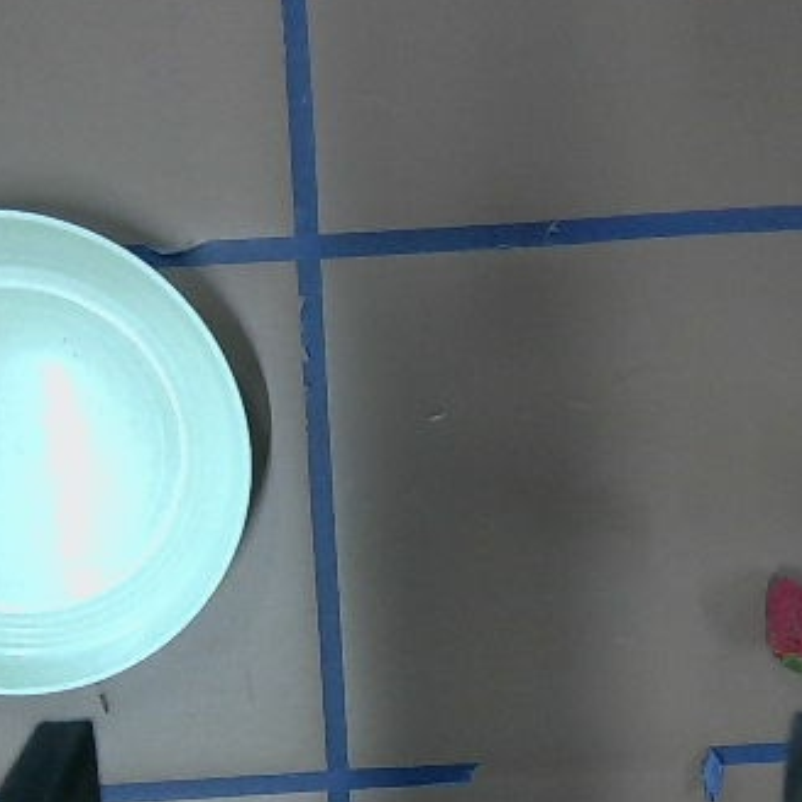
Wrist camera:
**Question:** After a 10 centimetres push forward along its pointing axis, is the end effector still shy of the pale mint-green plate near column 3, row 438? Answer yes or no.
**Answer:** yes

**Question:** What's the horizontal offset of the pale mint-green plate from the tool tip in this view in cm? A rough figure will do. Spell it out.
**Answer:** left: seventeen centimetres

